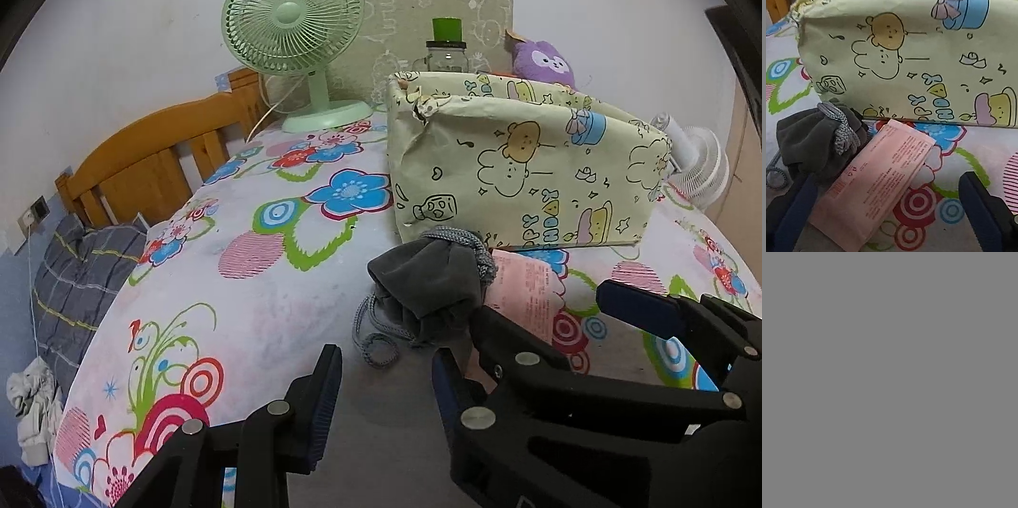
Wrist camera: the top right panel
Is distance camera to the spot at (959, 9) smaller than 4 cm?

No.

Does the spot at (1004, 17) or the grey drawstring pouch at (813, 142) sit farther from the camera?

The grey drawstring pouch at (813, 142).

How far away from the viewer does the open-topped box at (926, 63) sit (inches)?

4.9 in.

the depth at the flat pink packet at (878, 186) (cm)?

12.9 cm.

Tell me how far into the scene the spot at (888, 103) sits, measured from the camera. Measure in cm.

15.4 cm.

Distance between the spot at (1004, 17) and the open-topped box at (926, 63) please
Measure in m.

0.052 m.

